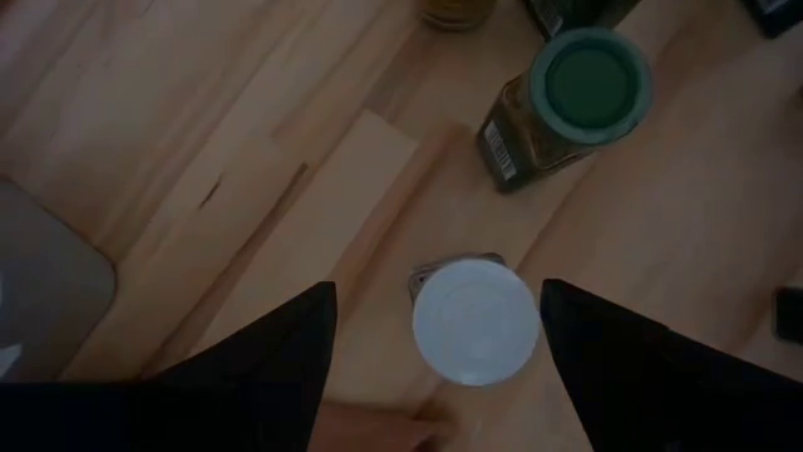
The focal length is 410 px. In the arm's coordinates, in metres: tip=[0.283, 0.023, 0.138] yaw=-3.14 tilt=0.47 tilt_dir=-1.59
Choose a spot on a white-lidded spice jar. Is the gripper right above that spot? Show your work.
White-lidded spice jar: pixel (474, 319)
Going straight down, the gripper lands at: (432, 295)
Offset right in the picture ≈ 0.015 m
Offset up in the picture ≈ -0.008 m
Picture right, in the arm's axes = (cos(yaw), sin(yaw)) = (cos(-3.14), sin(-3.14)) = (-1.000, -0.002)
Picture up, in the arm's axes = (-sin(yaw), cos(yaw)) = (0.002, -1.000)
Move = offset right · picture right + offset up · picture up = 0.015 · (-1.000, -0.002) + (-0.008) · (0.002, -1.000) = (-0.015, 0.008) m
Goal = tip + move = (0.283, 0.023) + (-0.015, 0.008) = (0.268, 0.031) m
Distance to move = √((-0.015)² + 0.008²) = 0.017 m
Lined up (within 0.02 m)? 0.017 < 0.02, so yes
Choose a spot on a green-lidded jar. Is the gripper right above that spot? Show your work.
Green-lidded jar: pixel (587, 82)
Going straight down, the gripper lands at: (432, 295)
Offset right in the picture ≈ 0.059 m
Offset up in the picture ≈ 0.078 m
Picture right, in the arm's axes = (cos(yaw), sin(yaw)) = (cos(-3.14), sin(-3.14)) = (-1.000, -0.002)
Picture up, in the arm's axes = (-sin(yaw), cos(yaw)) = (0.002, -1.000)
Move = offset right · picture right + offset up · picture up = 0.059 · (-1.000, -0.002) + 0.078 · (0.002, -1.000) = (-0.059, -0.078) m
Goal = tip + move = (0.283, 0.023) + (-0.059, -0.078) = (0.224, -0.055) m
Distance to move = √((-0.059)² + (-0.078)²) = 0.098 m
Lined up (within 0.02 m)? 0.098 ≥ 0.02, so no
